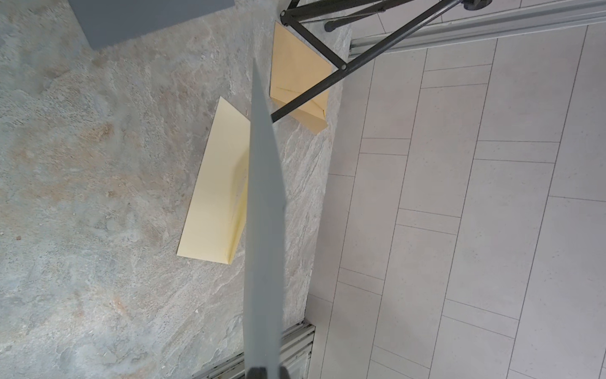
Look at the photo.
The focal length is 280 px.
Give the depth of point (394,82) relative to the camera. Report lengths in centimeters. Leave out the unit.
76.4
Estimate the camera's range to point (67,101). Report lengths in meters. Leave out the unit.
0.242
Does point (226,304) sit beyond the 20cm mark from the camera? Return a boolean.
True
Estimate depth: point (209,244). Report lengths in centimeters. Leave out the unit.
41.2
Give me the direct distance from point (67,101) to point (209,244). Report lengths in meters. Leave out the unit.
0.240
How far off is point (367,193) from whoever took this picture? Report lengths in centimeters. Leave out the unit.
76.8
